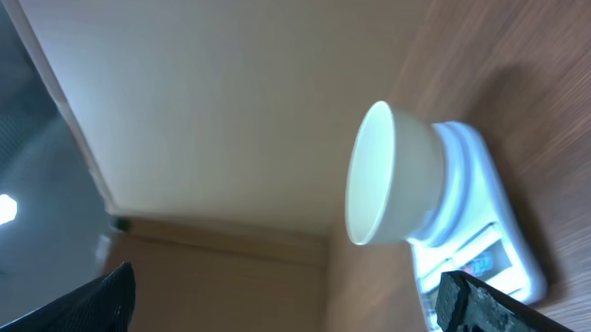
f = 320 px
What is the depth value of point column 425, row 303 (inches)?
I'd say 14.2 inches.
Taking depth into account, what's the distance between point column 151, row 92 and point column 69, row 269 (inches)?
roughly 61.1 inches
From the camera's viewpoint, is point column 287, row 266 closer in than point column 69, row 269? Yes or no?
Yes.
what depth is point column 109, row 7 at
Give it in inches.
Somewhere near 23.1 inches.
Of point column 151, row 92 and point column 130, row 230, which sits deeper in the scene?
Point column 130, row 230 is the farther one.
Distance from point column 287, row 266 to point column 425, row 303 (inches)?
I'd say 30.6 inches.
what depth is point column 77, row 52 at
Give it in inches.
I'd estimate 26.3 inches.
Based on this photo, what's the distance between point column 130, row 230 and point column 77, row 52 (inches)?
Roughly 26.1 inches.
